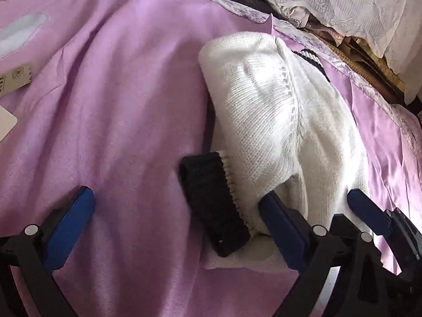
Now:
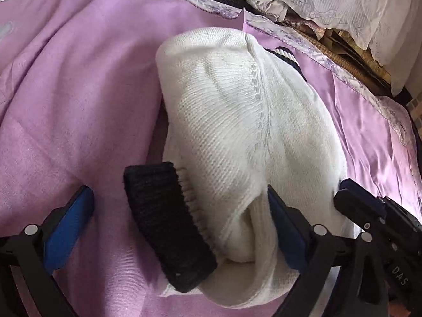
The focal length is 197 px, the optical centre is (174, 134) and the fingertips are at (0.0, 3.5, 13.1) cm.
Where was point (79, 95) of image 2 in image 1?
[133, 87]
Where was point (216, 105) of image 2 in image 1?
[255, 103]
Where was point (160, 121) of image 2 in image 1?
[208, 116]
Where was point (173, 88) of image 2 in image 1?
[219, 88]
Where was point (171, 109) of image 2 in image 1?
[219, 106]
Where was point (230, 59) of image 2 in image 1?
[264, 61]
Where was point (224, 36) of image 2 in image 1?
[257, 40]
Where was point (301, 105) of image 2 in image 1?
[325, 102]
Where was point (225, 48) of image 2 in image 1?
[259, 51]
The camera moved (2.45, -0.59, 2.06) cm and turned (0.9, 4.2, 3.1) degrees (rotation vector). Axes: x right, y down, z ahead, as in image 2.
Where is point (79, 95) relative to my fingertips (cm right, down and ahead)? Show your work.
Same point in image 1: (133, 87)
Lens distortion: too large to triangulate
Depth: about 12.9 cm
Right of the camera: about -6.9 cm
Down from the camera: about -2.8 cm
From the fingertips = (right, down, depth) - fingertips = (-6.9, -2.8, 12.9) - (0.0, 3.5, 13.1) = (-6.9, -6.3, -0.2) cm
Between the fingers? no
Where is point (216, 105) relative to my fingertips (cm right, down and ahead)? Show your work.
Same point in image 1: (255, 103)
Lens distortion: too large to triangulate
Depth: about 11.2 cm
Right of the camera = (x - centre x) * depth / focal length = (216 - 174) * 11.2 / 197 = 2.4 cm
Down from the camera = (y - centre y) * depth / focal length = (105 - 134) * 11.2 / 197 = -1.6 cm
From the fingertips = (right, down, depth) - fingertips = (2.4, -1.6, 11.2) - (0.0, 3.5, 13.1) = (2.4, -5.1, -1.9) cm
Between the fingers? no
